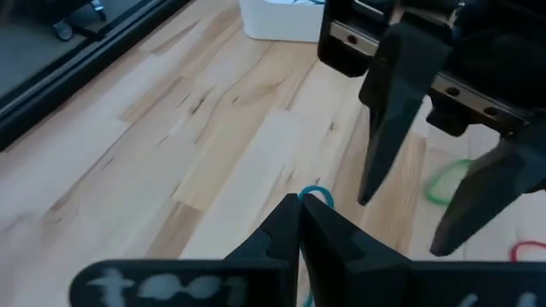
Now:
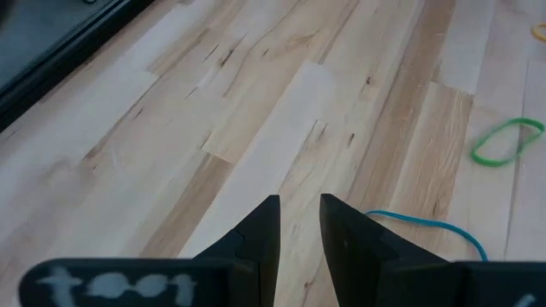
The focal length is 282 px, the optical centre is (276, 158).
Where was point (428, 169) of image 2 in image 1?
[389, 209]
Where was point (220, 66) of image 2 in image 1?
[191, 113]
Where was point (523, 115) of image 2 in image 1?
[469, 155]
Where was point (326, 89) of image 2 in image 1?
[293, 135]
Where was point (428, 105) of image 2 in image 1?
hidden
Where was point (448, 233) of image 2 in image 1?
hidden
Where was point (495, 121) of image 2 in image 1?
[446, 162]
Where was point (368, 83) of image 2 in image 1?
[331, 129]
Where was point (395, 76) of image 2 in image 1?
[356, 121]
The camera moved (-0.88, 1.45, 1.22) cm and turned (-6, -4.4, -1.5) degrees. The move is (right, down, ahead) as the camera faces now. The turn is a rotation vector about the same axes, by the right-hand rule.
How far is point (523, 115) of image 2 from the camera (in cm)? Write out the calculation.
Same point in image 1: (469, 155)
Lens distortion: small
Corrected for the turn = (469, 155) rotated by (6, 4.4, 1.5) degrees = (504, 130)
Disparity in x = 504 - 523 = -19 px
Pixels from centre = 504 - 276 = 228 px
Depth = (focal length × move right - pixels from centre × move ahead) / disparity = (282 × (-0.88) - 228 × 1.22) / (-19) = (-248.16 - 278.16) / (-19) = -526.32 / (-19) = 27.7 cm
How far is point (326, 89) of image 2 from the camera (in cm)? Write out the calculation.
Same point in image 1: (293, 135)
Lens distortion: small
Corrected for the turn = (293, 135) rotated by (6, 4.4, 1.5) degrees = (316, 105)
Disparity in y = 105 - 89 = 16 px
Pixels from centre = 105 - 158 = -53 px
Depth = (focal length × move down - pixels from centre × move ahead) / disparity = (282 × 1.45 - (-53) × 1.22) / 16 = (408.9 - (-64.66)) / 16 = 473.56 / 16 = 29.6 cm
